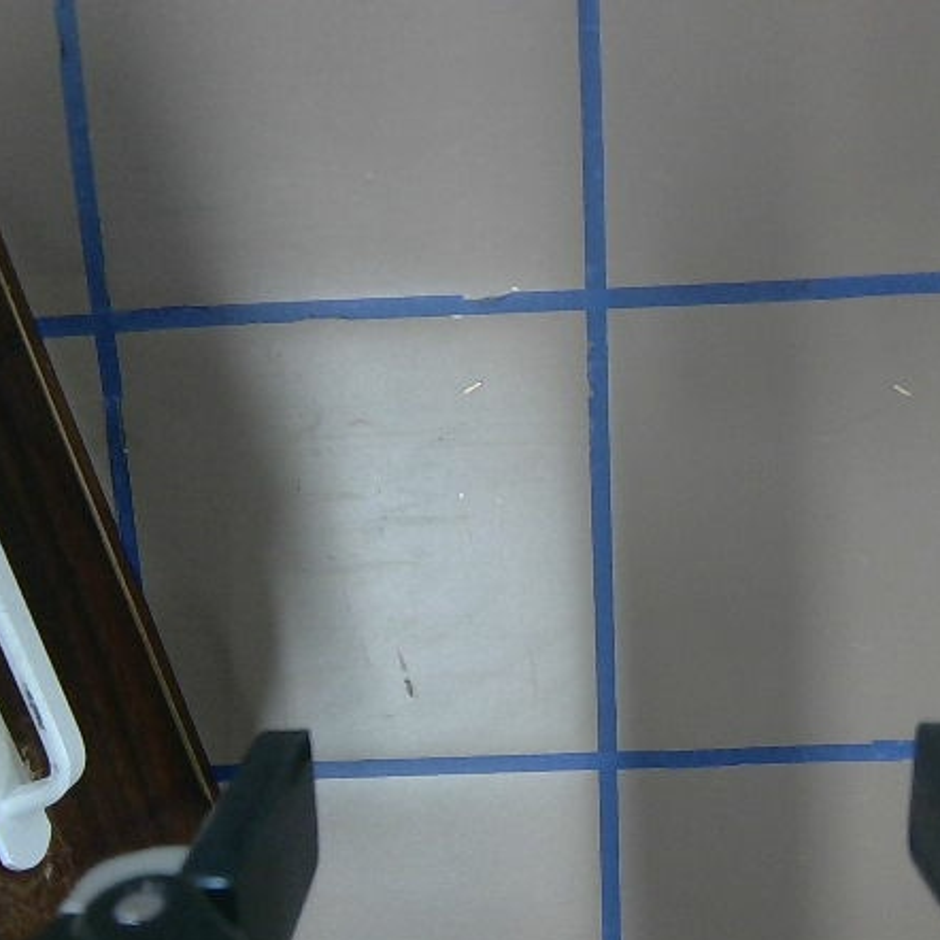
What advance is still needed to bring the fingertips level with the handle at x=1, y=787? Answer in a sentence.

Ignoring sideways offset, the handle at x=1, y=787 is ahead of the fingertips along the approach axis by 0.163 m.

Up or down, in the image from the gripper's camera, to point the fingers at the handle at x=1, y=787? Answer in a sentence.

Per the wrist feed, pointing the jaws at the handle at x=1, y=787 needs a move down.

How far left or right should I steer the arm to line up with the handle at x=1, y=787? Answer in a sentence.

With respect to the gripper tips, the lateral displacement of the handle at x=1, y=787 is 0.201 m left.

